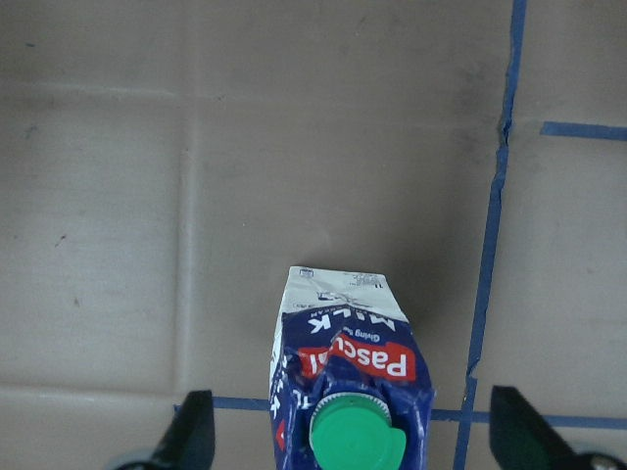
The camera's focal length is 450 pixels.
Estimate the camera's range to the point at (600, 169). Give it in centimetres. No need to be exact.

~35 cm.

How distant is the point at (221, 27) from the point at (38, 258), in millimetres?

~225 mm.

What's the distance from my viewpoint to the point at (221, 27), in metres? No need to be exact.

~0.33 m.

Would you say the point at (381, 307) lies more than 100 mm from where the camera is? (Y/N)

Y.

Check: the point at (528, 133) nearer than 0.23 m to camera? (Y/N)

N.

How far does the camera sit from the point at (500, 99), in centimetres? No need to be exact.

~34 cm.

